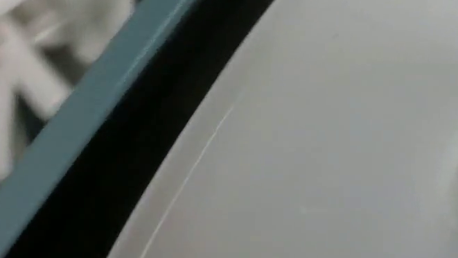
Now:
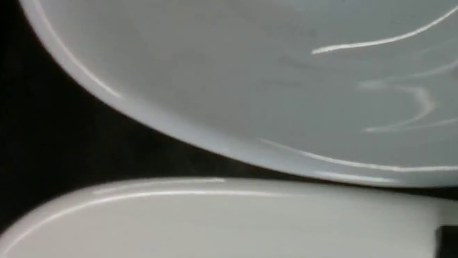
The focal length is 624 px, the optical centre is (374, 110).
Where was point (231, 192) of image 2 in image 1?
out of view
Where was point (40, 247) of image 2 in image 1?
out of view
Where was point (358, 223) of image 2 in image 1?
out of view
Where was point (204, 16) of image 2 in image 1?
out of view
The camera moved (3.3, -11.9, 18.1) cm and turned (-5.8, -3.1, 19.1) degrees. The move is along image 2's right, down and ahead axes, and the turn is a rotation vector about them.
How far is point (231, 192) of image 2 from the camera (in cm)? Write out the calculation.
Same point in image 1: out of view, so can't triangulate
Depth by eye: about 11.6 cm
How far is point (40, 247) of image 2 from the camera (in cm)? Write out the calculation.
Same point in image 1: out of view, so can't triangulate
Depth by eye: about 11.8 cm
